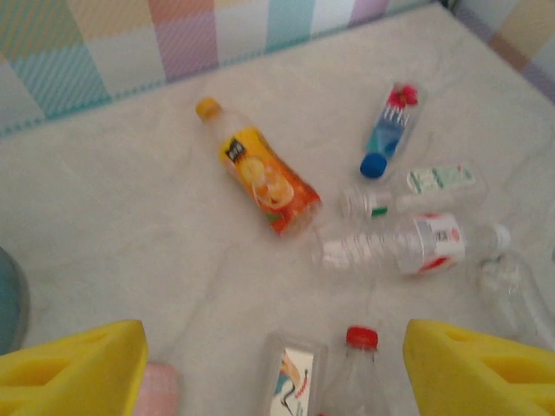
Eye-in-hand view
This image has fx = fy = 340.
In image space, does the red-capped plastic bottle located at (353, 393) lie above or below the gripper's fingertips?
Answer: below
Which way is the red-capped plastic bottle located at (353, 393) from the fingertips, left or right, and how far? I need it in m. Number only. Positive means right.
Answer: 0.072
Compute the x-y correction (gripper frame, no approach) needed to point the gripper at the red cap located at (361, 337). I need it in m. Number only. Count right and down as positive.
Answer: [0.083, 0.177]
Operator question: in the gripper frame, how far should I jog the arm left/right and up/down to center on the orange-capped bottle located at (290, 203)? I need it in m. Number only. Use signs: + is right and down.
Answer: [0.018, 0.081]
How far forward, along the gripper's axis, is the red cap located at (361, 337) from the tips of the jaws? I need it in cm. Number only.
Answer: 16.6
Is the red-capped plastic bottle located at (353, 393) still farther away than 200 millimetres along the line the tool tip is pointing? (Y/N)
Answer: N
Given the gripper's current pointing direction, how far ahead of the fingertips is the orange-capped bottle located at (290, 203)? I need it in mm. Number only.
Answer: 261
